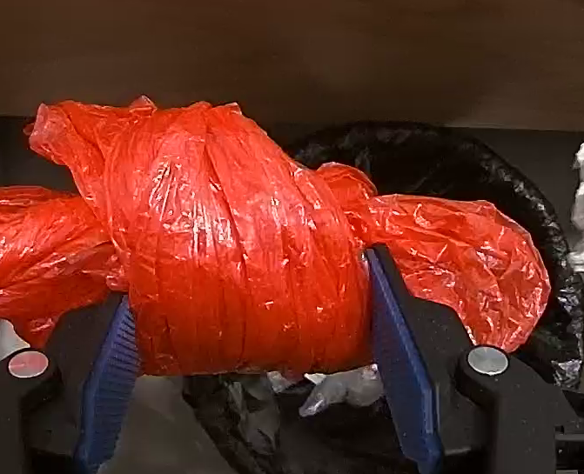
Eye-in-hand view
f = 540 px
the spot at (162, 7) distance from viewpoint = 22 cm
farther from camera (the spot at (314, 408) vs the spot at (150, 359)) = the spot at (314, 408)
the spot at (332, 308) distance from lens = 10 cm
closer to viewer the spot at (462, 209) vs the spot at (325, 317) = the spot at (325, 317)
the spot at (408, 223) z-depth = 12 cm
